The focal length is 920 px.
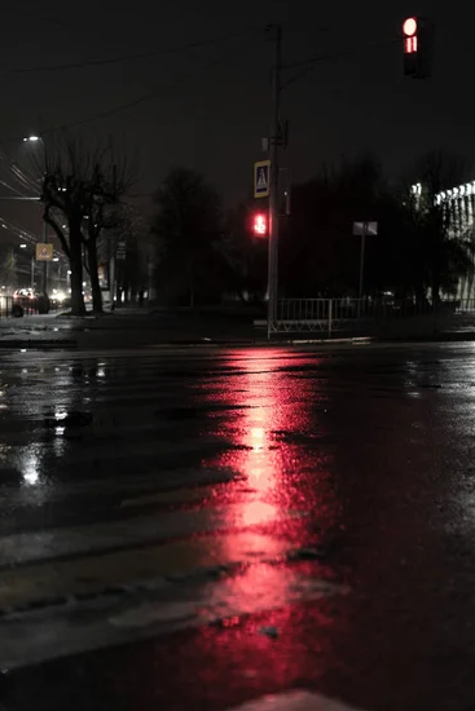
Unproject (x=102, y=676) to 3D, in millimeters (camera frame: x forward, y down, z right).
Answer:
(3733, 1305, -546)

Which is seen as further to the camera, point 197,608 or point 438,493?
point 438,493

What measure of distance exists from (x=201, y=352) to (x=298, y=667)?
70.9 ft

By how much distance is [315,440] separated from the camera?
375 inches

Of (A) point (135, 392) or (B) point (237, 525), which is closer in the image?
(B) point (237, 525)

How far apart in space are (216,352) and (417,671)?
71.1 ft

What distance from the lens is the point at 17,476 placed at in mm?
7647

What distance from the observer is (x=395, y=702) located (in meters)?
3.54

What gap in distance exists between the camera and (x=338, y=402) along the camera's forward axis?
12.8 meters

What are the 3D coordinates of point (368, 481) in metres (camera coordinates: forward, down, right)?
(7.52, 1.03, 1.07)

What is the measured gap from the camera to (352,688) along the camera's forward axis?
12.0ft

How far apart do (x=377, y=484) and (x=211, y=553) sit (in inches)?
93.2

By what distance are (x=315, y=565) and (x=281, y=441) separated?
4170mm

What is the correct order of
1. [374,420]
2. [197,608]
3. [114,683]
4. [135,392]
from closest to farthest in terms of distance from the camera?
[114,683] → [197,608] → [374,420] → [135,392]

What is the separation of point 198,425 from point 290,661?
21.9 feet

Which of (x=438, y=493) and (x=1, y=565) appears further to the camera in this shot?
(x=438, y=493)

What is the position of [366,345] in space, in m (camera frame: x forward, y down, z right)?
(28.98, -0.30, 4.05)

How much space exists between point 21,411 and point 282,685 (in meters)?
8.61

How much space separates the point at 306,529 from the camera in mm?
6021

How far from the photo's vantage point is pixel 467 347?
29.2m

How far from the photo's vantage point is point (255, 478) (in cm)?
755

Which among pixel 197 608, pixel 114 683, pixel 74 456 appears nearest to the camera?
pixel 114 683

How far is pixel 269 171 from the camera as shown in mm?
30841
